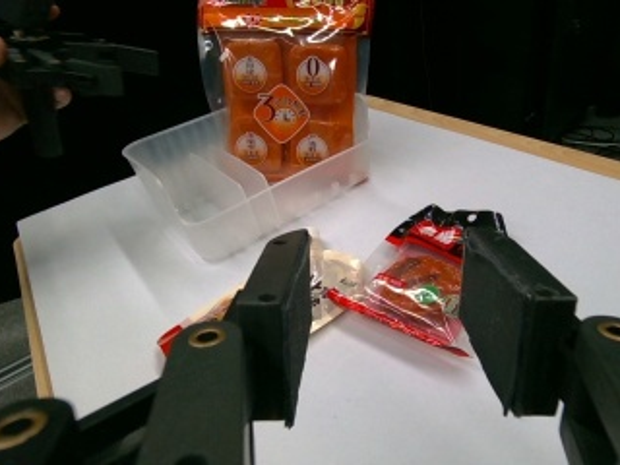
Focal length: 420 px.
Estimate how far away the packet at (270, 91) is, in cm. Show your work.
Physical size: about 17.6 cm
Opposite edges: (206, 91), (365, 91)
Apparent size = 365 - 206 = 159 px
Depth = focal length * physical size / apparent size = 420 * 17.6 / 159 = 46.5 cm
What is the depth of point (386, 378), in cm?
27.4
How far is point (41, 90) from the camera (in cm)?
38.9
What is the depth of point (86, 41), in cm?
41.8
